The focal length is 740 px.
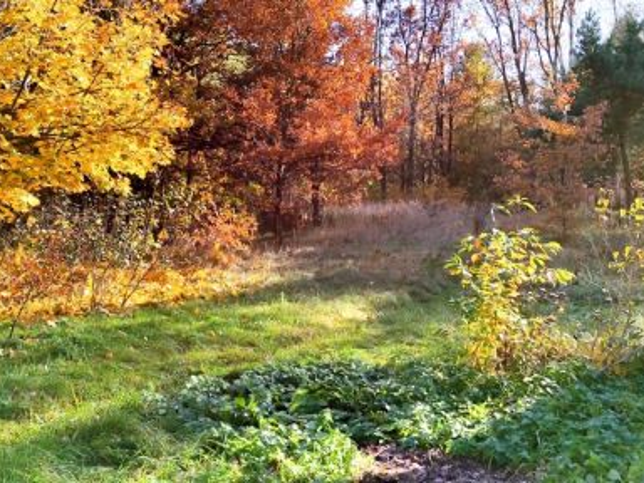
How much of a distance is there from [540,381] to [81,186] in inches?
254

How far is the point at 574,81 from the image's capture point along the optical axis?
2005 centimetres

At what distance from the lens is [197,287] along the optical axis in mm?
10295

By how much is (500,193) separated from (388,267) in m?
11.4

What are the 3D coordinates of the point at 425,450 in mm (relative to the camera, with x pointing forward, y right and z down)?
(4655, 645, 1307)

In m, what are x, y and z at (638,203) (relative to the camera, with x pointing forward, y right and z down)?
(6.07, 2.57, -0.31)

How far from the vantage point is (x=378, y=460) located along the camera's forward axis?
4.54 meters

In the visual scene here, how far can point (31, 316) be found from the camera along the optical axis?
26.6 feet

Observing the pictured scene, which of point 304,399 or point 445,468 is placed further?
point 304,399

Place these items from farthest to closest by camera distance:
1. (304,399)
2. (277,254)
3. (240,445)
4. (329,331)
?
(277,254) > (329,331) > (304,399) > (240,445)

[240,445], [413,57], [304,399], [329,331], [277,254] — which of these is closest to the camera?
[240,445]

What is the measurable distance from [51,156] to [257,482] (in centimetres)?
655

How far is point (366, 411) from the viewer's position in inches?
207

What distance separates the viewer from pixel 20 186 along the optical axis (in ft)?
31.1

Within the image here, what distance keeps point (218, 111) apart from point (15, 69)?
7.10 meters

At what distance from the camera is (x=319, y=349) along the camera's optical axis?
7.61m

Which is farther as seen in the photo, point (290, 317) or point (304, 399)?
point (290, 317)

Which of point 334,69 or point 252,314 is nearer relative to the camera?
point 252,314

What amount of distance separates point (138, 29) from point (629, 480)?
8138 mm

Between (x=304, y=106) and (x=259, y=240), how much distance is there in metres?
3.08

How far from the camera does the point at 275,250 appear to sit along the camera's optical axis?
14.8m

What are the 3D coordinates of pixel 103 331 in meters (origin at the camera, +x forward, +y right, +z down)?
(7.65, -2.27, 0.93)

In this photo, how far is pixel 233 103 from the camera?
15528 mm
